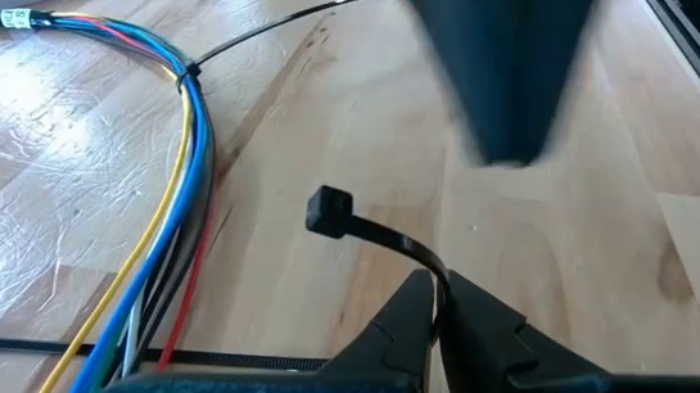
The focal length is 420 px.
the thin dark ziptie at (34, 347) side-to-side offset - Left by 0.115 m.
